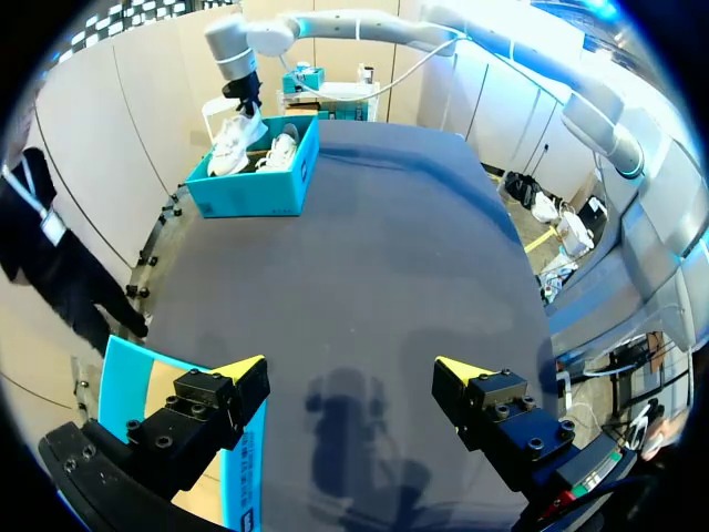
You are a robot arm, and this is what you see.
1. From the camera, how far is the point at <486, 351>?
15.9 inches
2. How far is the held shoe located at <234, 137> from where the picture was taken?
19.7 inches
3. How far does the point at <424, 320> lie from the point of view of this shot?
17.3 inches
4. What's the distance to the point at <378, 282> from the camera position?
19.0 inches
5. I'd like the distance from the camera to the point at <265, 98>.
78.1 inches
